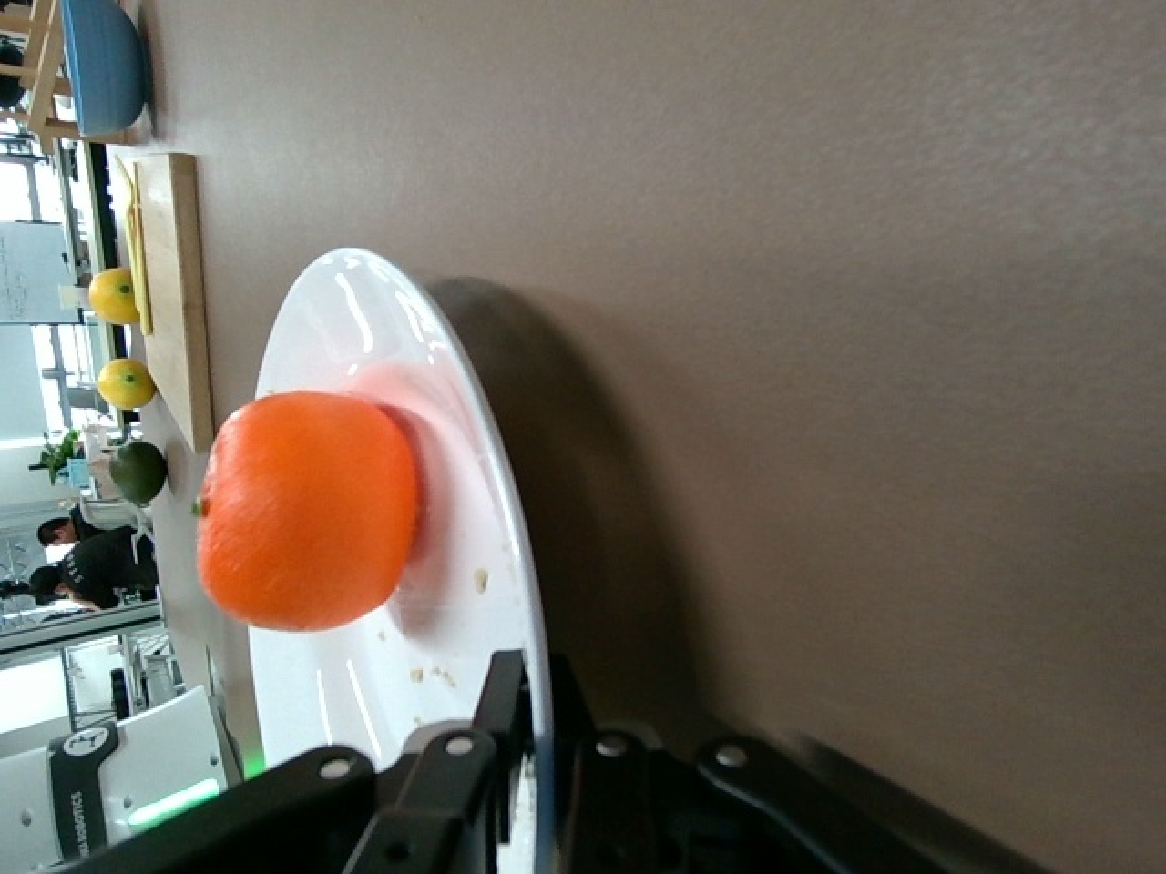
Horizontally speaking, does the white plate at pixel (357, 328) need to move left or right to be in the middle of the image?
Right.

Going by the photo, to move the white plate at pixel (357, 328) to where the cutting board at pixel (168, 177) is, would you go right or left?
Left.

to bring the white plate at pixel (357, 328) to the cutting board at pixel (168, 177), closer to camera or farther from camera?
Farther.

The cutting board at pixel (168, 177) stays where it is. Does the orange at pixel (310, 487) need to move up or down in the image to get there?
Up.

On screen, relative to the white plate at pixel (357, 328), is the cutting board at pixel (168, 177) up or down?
Up.

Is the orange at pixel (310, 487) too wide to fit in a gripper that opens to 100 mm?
No.

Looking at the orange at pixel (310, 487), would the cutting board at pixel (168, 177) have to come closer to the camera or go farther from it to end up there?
Closer.

